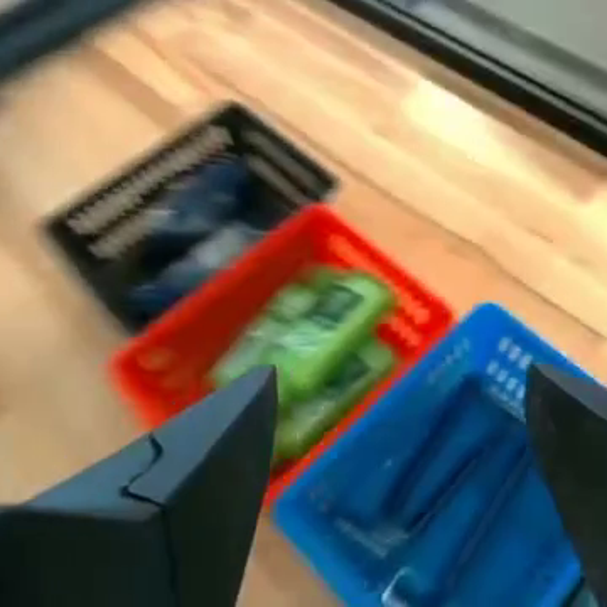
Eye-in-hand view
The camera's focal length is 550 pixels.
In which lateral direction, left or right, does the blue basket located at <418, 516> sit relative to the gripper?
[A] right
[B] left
A
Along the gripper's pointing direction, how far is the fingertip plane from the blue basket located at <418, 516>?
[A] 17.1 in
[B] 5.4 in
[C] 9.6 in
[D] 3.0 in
B
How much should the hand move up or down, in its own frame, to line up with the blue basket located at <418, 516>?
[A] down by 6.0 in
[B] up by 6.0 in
A
